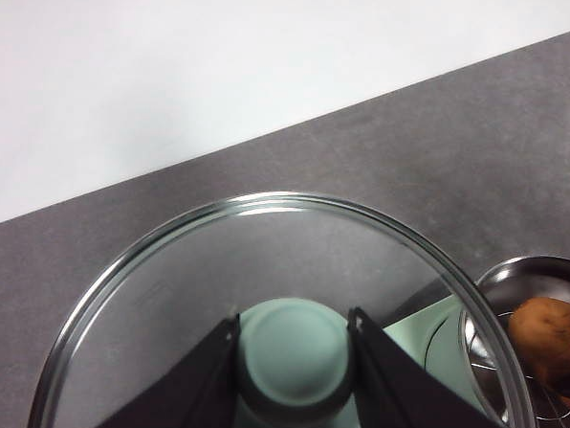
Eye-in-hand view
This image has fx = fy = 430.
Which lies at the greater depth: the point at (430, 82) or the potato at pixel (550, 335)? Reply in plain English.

Farther: the point at (430, 82)

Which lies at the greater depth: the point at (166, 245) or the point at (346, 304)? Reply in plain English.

Farther: the point at (346, 304)

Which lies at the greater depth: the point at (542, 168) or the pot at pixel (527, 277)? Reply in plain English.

Farther: the point at (542, 168)

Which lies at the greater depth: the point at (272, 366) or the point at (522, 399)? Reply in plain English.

Farther: the point at (522, 399)

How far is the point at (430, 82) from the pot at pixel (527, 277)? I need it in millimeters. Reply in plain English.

Looks like 421 mm.

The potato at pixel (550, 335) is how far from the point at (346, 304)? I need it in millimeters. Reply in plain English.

Looks like 150 mm.

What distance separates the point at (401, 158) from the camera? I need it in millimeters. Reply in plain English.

I'd say 579 mm.

